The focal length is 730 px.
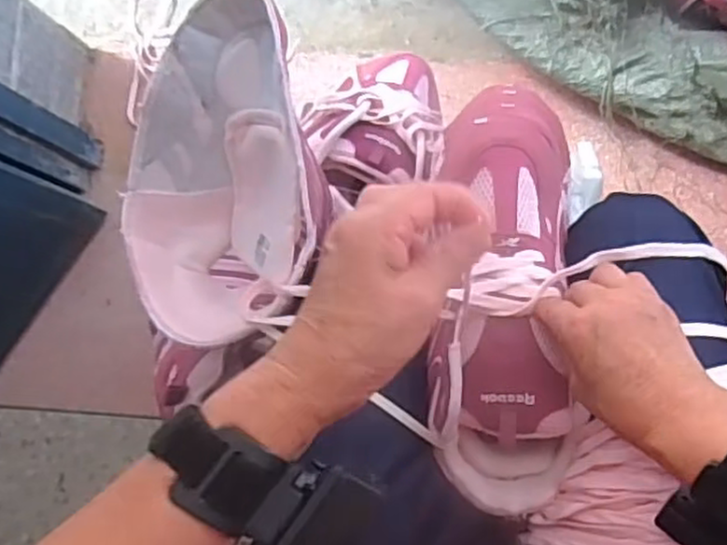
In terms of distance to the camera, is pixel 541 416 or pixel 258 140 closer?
pixel 541 416

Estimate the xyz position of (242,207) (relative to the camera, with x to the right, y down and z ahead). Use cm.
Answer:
(-8.9, -5.0, 59.6)

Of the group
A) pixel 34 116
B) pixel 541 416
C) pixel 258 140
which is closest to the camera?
pixel 541 416

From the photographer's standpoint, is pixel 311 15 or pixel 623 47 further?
pixel 311 15

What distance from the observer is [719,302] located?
0.46 metres

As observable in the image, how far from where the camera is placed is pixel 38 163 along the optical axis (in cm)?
96.2

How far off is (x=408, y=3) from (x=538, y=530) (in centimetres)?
84.0

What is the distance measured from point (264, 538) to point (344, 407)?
0.06 m

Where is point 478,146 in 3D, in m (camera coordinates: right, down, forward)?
(0.078, -0.083, 0.479)

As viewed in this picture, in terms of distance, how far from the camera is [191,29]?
0.52m

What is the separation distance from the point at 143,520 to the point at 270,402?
0.06 meters

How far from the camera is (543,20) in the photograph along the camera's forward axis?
2.881ft

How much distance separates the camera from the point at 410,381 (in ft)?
1.58

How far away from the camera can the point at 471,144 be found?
485 millimetres

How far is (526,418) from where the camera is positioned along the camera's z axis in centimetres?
44.3

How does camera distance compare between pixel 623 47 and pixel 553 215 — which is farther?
pixel 623 47

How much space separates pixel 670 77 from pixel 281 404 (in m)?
0.71

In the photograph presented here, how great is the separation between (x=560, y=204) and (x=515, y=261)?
74mm

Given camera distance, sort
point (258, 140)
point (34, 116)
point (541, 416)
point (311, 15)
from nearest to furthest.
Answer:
point (541, 416) < point (258, 140) < point (34, 116) < point (311, 15)

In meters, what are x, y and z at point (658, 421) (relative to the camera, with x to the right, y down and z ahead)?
(0.148, 0.075, 0.341)

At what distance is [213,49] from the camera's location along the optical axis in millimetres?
529

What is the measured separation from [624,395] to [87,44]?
3.247 feet

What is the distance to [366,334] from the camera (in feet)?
1.01
